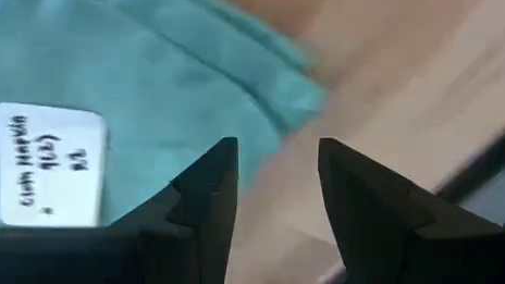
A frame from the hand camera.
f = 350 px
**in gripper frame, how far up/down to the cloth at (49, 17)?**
up 4.0 cm

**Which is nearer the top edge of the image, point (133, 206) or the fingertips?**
the fingertips

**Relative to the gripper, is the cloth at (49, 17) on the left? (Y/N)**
Y

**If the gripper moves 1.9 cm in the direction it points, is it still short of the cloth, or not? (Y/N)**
N

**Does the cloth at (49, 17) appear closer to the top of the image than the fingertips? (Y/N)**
Y

